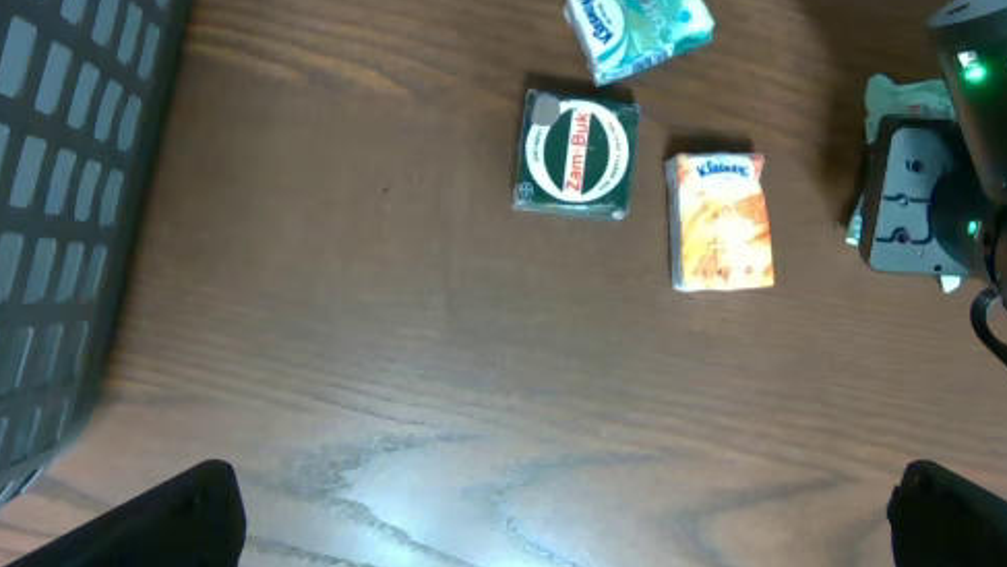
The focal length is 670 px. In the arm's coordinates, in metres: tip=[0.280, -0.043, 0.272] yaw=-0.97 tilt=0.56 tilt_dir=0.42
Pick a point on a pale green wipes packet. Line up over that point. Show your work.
Pale green wipes packet: at (635, 13)
Spot straight below the gripper: (501, 372)
Offset right in the picture ≈ 0.066 m
Offset up in the picture ≈ 0.192 m
Picture right, in the arm's axes = (cos(yaw), sin(yaw)) = (cos(-0.97), sin(-0.97)) = (0.565, -0.825)
Picture up, in the arm's axes = (-sin(yaw), cos(yaw)) = (0.825, 0.565)
Move = offset right · picture right + offset up · picture up = 0.066 · (0.565, -0.825) + 0.192 · (0.825, 0.565) = (0.196, 0.054) m
New position = tip + move = (0.280, -0.043) + (0.196, 0.054) = (0.476, 0.011) m
Distance to move = √(0.196² + 0.054²) = 0.203 m
Lined up before moving (within 0.02 m)? 0.203 ≥ 0.02, so no
